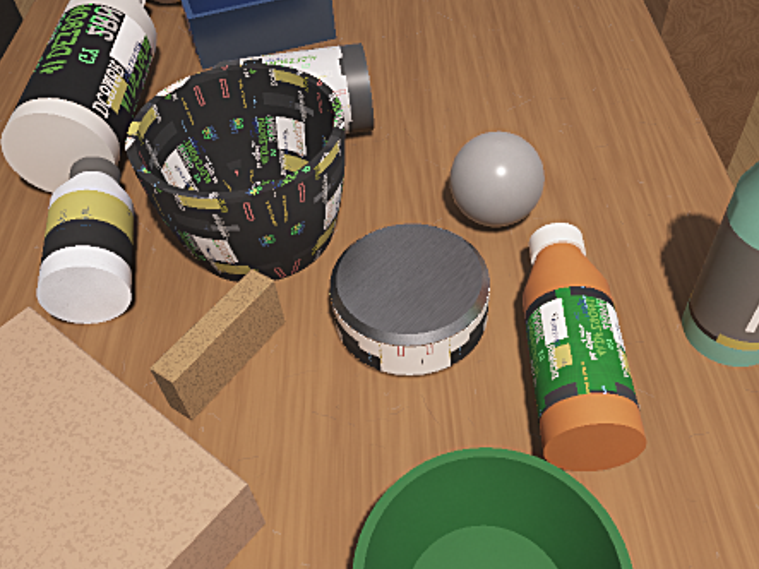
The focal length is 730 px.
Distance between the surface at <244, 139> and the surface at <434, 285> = 173 millimetres
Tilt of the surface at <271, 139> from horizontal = 78 degrees
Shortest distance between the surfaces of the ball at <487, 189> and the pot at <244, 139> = 63 millimetres
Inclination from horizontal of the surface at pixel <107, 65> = 46 degrees
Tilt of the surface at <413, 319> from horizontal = 0 degrees
